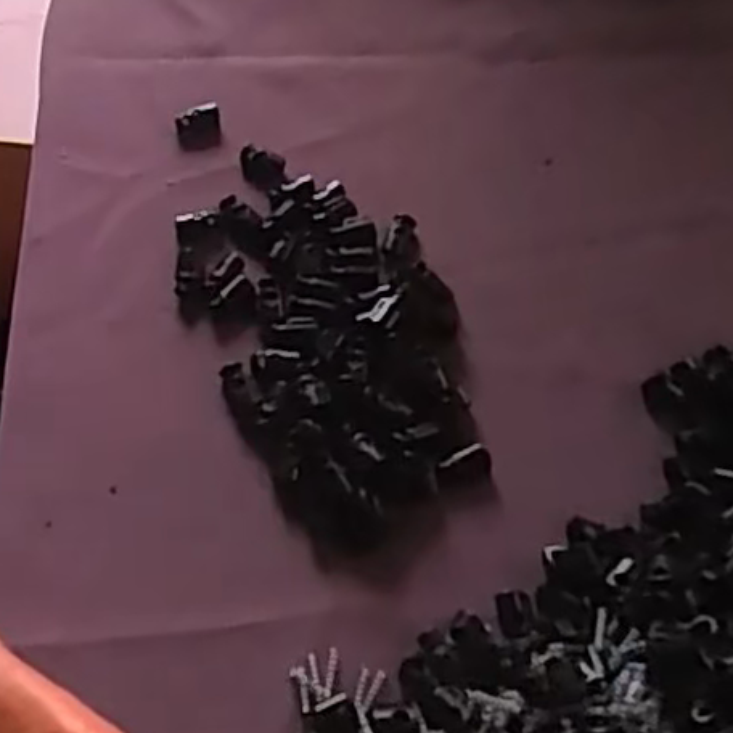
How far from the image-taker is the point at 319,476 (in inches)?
16.38

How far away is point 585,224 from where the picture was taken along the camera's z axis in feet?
1.58

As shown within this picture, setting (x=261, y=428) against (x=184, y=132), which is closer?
(x=261, y=428)

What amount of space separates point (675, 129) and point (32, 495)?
0.34m

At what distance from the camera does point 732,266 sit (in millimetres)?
482

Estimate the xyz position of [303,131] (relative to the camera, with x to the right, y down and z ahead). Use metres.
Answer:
(-0.030, -0.112, 0.483)

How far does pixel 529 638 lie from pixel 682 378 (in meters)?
0.12

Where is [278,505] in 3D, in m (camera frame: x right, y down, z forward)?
(-0.036, 0.053, 0.417)

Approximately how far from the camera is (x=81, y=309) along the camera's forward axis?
17.18 inches

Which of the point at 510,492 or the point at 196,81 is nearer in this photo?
the point at 510,492

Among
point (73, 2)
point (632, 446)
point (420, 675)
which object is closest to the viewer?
point (420, 675)

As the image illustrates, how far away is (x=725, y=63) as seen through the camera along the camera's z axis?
52.3 cm

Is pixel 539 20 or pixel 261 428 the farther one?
pixel 539 20

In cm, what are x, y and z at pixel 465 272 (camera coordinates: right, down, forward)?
(4.1, -4.2, 46.2)

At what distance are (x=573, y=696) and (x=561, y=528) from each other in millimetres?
62

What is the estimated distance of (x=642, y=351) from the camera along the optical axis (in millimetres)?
460

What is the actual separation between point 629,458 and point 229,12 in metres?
0.28

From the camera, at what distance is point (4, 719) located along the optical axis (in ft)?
0.91

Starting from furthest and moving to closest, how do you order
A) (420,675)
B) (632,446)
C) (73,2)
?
(73,2) > (632,446) > (420,675)

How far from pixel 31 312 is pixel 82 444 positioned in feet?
0.21

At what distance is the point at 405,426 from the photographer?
425 mm

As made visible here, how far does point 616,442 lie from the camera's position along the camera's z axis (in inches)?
17.55

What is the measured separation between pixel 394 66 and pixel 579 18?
3.80 inches
